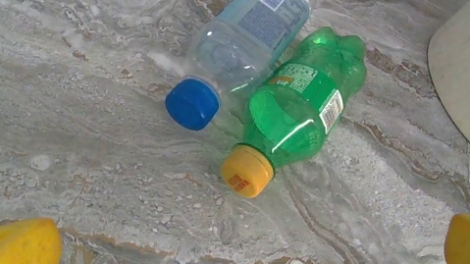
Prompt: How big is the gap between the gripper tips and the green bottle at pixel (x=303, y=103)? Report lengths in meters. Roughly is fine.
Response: about 0.17 m

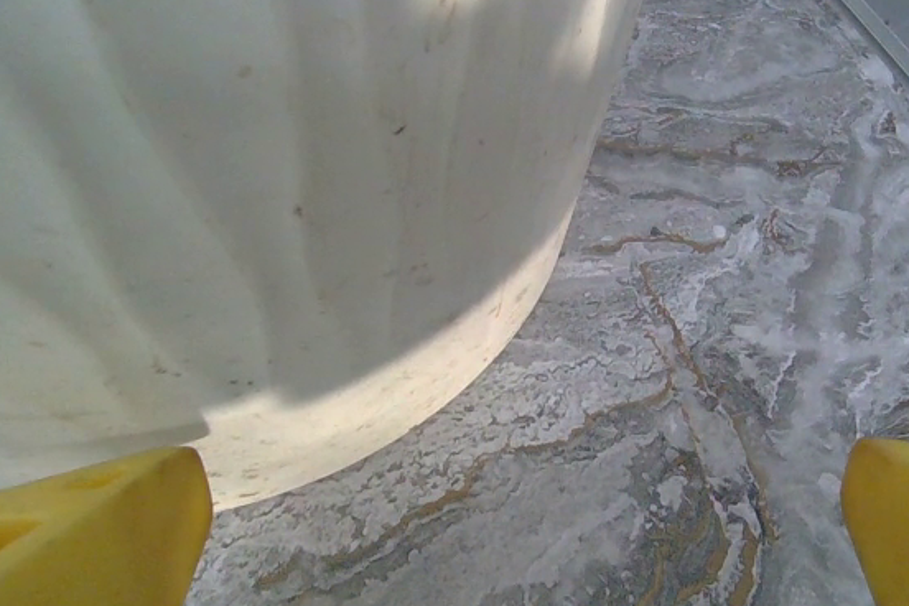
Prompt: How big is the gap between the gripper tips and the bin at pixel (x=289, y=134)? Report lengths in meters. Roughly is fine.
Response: about 0.06 m

